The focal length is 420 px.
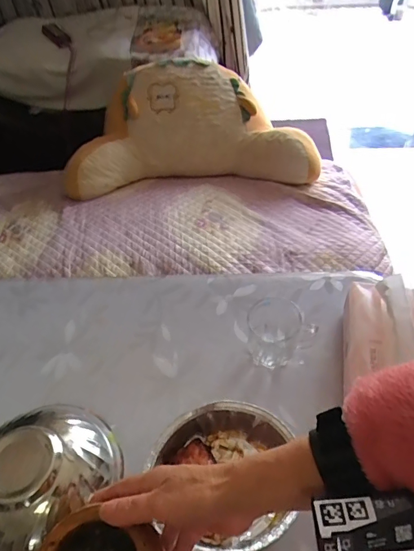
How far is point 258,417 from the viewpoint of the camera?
52.7 centimetres

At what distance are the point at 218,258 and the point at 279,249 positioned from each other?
0.163 metres

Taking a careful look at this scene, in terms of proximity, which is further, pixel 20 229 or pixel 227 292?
pixel 20 229

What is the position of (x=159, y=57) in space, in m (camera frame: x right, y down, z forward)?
(-0.162, -0.749, 1.428)

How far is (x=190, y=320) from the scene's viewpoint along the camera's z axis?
0.674 meters

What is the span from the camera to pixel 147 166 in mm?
1369

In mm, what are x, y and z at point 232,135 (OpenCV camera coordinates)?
(83, -462, 1367)

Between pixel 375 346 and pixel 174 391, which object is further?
pixel 174 391

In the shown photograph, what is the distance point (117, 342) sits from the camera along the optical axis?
65.6cm

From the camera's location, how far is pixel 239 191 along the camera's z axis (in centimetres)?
134.3

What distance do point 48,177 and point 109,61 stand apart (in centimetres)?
50.9

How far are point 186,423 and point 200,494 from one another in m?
0.199

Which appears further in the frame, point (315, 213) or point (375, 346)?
point (315, 213)

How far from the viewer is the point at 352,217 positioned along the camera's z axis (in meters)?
1.227

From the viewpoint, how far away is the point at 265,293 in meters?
0.708

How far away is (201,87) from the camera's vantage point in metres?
1.348

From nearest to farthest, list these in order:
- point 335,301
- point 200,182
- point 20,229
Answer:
point 335,301 < point 20,229 < point 200,182

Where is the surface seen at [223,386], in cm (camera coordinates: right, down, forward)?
(2.4, 16.2, 60.5)

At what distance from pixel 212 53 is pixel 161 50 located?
24.2 cm

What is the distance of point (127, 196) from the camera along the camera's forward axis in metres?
1.325

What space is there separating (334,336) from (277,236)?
534 mm

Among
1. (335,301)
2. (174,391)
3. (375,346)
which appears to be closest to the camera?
(375,346)

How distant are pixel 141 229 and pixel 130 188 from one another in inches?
10.15
